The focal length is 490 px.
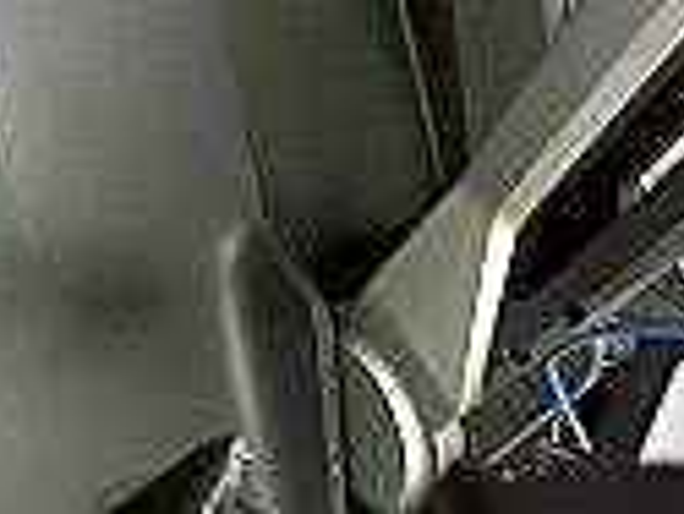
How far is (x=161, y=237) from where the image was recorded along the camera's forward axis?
0.238 m

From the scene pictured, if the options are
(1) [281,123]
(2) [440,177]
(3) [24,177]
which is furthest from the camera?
(2) [440,177]

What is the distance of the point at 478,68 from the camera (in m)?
0.423

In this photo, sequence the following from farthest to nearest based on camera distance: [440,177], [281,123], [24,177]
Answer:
[440,177]
[281,123]
[24,177]

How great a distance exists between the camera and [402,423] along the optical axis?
0.240m

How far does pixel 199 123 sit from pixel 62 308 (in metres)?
0.113

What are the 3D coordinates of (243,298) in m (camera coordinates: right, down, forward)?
(-0.053, 0.022, 0.261)

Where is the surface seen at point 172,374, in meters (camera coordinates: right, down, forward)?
(-0.087, 0.061, 0.244)

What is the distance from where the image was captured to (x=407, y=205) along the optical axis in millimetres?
391

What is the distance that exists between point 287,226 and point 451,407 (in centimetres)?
15.2

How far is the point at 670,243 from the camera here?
17.3cm

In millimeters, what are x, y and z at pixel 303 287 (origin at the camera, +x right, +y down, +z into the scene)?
(-20, 16, 251)

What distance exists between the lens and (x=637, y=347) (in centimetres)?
115.2

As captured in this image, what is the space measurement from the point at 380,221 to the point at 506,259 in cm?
17.7

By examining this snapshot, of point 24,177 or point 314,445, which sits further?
point 314,445

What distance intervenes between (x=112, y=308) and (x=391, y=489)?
0.170m

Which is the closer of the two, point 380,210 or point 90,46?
point 90,46

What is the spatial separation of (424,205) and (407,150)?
46 millimetres

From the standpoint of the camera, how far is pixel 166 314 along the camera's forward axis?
241mm

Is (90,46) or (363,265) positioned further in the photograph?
(363,265)

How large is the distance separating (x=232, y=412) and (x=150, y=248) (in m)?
0.102

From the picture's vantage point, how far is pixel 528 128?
182 millimetres

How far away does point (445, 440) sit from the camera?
0.237 m
